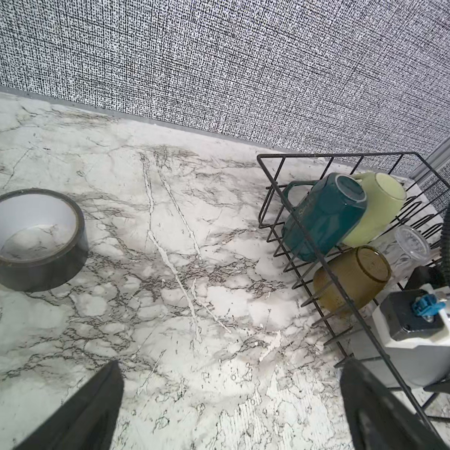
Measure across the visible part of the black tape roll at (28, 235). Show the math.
Actual size ≈ 10.2 cm
Edges: (20, 189), (35, 291)
Apparent size = √((35 − 20)² + (291 − 189)²) = 103 px
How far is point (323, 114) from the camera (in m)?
0.599
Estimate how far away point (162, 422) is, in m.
0.241
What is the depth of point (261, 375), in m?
0.296
